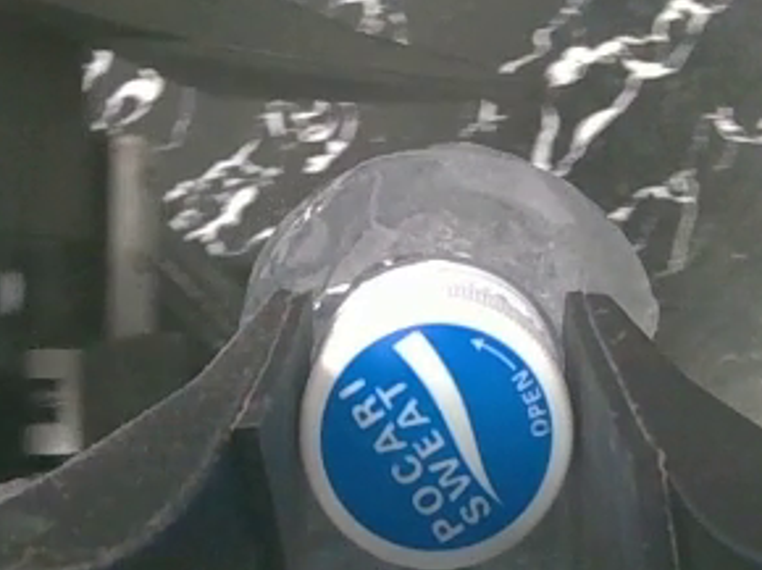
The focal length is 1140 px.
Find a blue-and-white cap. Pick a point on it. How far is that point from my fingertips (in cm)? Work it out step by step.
Where the fingertips would meet: pixel (447, 315), depth ≈ 14.9 cm
Blue-and-white cap: pixel (440, 421), depth ≈ 11.8 cm
Forward = object depth − fingertip depth = 11.8 − 14.9 = -3.1 cm
Right of the fingertips ≈ 0.0 cm
Down from the fingertips ≈ 0.7 cm
Straight-line distance = √(forward² + right² + down²) = √((-3.1)² + 0.0² + 0.7²) = 3.2 cm
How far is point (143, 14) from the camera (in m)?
0.21
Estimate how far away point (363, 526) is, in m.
0.12
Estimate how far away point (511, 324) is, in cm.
11.8
